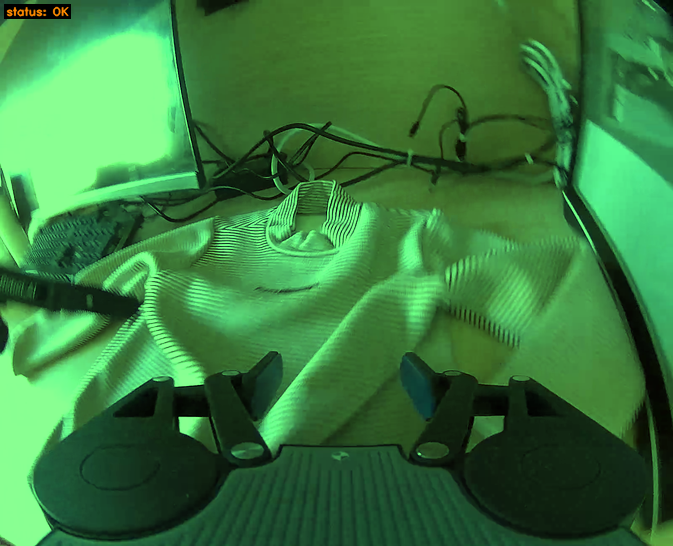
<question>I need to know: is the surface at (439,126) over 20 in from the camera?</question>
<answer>no</answer>
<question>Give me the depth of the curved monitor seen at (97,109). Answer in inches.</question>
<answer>9.5 in</answer>
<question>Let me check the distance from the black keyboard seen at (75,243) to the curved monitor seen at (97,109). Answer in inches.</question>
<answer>8.8 in</answer>
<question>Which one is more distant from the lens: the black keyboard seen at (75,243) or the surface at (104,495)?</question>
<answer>the black keyboard seen at (75,243)</answer>
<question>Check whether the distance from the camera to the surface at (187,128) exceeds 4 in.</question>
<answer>yes</answer>
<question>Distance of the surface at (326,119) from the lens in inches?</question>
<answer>15.3 in</answer>
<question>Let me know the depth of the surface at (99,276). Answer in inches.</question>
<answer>11.4 in</answer>
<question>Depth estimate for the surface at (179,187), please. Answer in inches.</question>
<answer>10.4 in</answer>
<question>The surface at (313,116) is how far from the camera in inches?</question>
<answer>15.5 in</answer>
